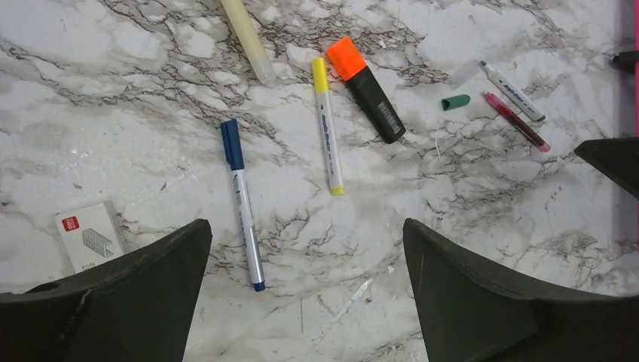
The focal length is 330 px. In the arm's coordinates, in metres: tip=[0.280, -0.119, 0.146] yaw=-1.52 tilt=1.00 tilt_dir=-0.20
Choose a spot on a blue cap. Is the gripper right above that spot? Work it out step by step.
Blue cap: at (229, 126)
Spot straight below the gripper: (255, 219)
Offset right in the image ≈ -0.024 m
Offset up in the image ≈ 0.074 m
Image right, in the arm's axes = (cos(yaw), sin(yaw)) = (cos(-1.52), sin(-1.52)) = (0.051, -0.999)
Image up, in the arm's axes = (-sin(yaw), cos(yaw)) = (0.999, 0.051)
Move = offset right · image right + offset up · image up = -0.024 · (0.051, -0.999) + 0.074 · (0.999, 0.051) = (0.073, 0.028) m
Target = tip + move = (0.280, -0.119) + (0.073, 0.028) = (0.353, -0.091) m
Length of the move = √(0.073² + 0.028²) = 0.078 m
Lined up (within 0.02 m)? 0.078 ≥ 0.02, so no
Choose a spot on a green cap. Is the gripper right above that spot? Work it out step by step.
Green cap: at (458, 101)
Spot straight below the gripper: (255, 219)
Offset right in the image ≈ 0.208 m
Offset up in the image ≈ 0.122 m
Image right, in the arm's axes = (cos(yaw), sin(yaw)) = (cos(-1.52), sin(-1.52)) = (0.051, -0.999)
Image up, in the arm's axes = (-sin(yaw), cos(yaw)) = (0.999, 0.051)
Move = offset right · image right + offset up · image up = 0.208 · (0.051, -0.999) + 0.122 · (0.999, 0.051) = (0.132, -0.202) m
Target = tip + move = (0.280, -0.119) + (0.132, -0.202) = (0.412, -0.321) m
Length of the move = √(0.132² + (-0.202)²) = 0.241 m
Lined up (within 0.02 m)? 0.241 ≥ 0.02, so no
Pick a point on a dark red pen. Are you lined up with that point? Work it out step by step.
Dark red pen: at (515, 121)
Spot straight below the gripper: (255, 219)
Offset right in the image ≈ 0.296 m
Offset up in the image ≈ 0.110 m
Image right, in the arm's axes = (cos(yaw), sin(yaw)) = (cos(-1.52), sin(-1.52)) = (0.051, -0.999)
Image up, in the arm's axes = (-sin(yaw), cos(yaw)) = (0.999, 0.051)
Move = offset right · image right + offset up · image up = 0.296 · (0.051, -0.999) + 0.110 · (0.999, 0.051) = (0.125, -0.290) m
Target = tip + move = (0.280, -0.119) + (0.125, -0.290) = (0.405, -0.409) m
Length of the move = √(0.125² + (-0.290)²) = 0.316 m
Lined up (within 0.02 m)? 0.316 ≥ 0.02, so no
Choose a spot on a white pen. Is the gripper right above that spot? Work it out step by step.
White pen: at (329, 139)
Spot straight below the gripper: (255, 219)
Offset right in the image ≈ 0.062 m
Offset up in the image ≈ 0.069 m
Image right, in the arm's axes = (cos(yaw), sin(yaw)) = (cos(-1.52), sin(-1.52)) = (0.051, -0.999)
Image up, in the arm's axes = (-sin(yaw), cos(yaw)) = (0.999, 0.051)
Move = offset right · image right + offset up · image up = 0.062 · (0.051, -0.999) + 0.069 · (0.999, 0.051) = (0.072, -0.058) m
Target = tip + move = (0.280, -0.119) + (0.072, -0.058) = (0.352, -0.177) m
Length of the move = √(0.072² + (-0.058)²) = 0.092 m
Lined up (within 0.02 m)? 0.092 ≥ 0.02, so no
